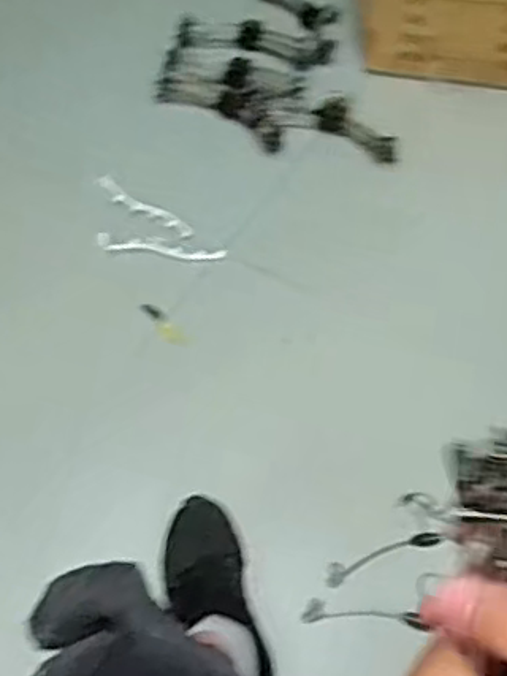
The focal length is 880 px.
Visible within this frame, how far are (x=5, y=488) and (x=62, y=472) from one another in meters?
0.087

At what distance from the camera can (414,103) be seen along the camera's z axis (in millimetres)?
1596

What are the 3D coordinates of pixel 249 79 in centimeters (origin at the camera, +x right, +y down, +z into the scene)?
(-0.6, -48.4, 167.4)

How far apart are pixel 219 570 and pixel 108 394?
537 mm

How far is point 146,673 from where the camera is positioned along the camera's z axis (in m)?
0.396

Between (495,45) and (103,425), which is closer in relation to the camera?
(103,425)

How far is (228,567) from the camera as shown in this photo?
89.9 cm

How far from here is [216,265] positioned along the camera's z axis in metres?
1.453

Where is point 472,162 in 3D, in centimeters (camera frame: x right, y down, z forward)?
(39.0, -31.1, 156.2)

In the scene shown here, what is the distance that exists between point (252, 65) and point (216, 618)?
1178 millimetres

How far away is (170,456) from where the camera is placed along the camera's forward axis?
4.618ft

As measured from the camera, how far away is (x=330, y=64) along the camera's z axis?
1698 millimetres

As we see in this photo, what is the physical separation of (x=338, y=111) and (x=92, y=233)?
51.6cm

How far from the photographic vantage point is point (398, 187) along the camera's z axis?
60.31 inches

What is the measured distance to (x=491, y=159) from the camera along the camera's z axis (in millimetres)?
1572

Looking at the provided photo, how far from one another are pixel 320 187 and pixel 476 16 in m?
0.417

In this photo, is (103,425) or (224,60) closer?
(103,425)

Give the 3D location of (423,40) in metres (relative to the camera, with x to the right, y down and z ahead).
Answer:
(0.311, -0.542, 1.615)

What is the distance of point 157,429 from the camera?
4.609ft

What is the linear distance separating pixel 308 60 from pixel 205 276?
1.761ft

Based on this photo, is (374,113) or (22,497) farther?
(374,113)
